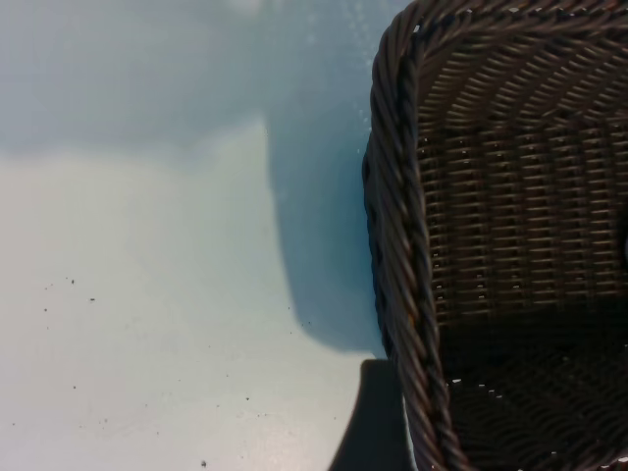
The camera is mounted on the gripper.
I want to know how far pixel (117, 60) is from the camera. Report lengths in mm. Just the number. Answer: 240
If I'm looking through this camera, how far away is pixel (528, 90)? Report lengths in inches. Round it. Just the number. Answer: 10
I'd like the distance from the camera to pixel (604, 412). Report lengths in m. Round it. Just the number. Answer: 0.24
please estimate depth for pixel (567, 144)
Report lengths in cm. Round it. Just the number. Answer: 29
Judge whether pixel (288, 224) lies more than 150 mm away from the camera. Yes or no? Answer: yes
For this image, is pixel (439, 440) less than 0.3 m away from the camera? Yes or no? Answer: yes
